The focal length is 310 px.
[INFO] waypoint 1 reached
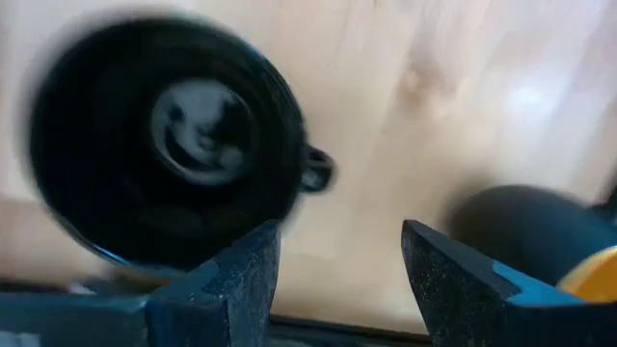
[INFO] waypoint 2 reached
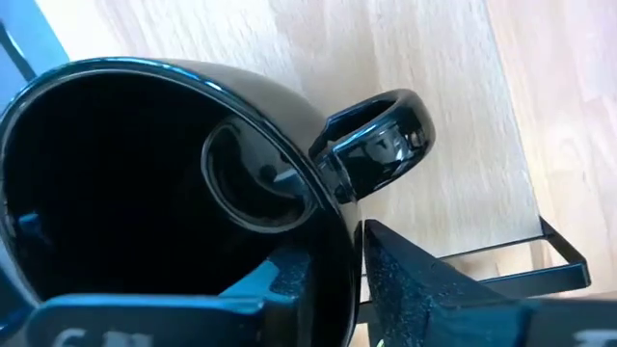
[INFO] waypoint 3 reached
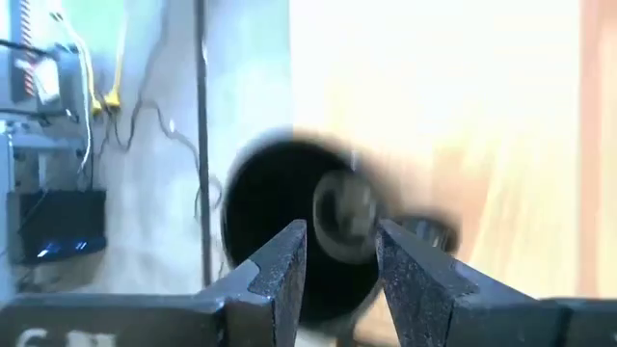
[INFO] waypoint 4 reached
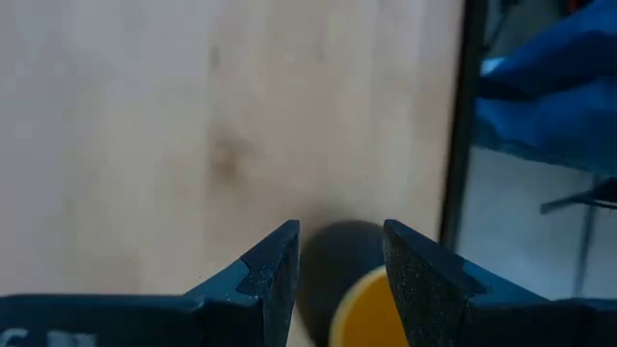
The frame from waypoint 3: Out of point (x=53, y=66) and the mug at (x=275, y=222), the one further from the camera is point (x=53, y=66).
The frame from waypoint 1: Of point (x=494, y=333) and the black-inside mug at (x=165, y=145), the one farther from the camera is the black-inside mug at (x=165, y=145).
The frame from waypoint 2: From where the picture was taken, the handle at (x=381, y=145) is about 8.8 centimetres away.
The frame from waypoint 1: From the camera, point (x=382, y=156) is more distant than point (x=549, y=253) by 6.6 centimetres.
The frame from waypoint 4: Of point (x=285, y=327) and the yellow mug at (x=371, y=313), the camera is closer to point (x=285, y=327).
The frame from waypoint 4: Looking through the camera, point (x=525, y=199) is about 37.0 centimetres away.
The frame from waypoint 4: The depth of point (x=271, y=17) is 25.2 centimetres.
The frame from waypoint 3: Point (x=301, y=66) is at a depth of 26.8 centimetres.
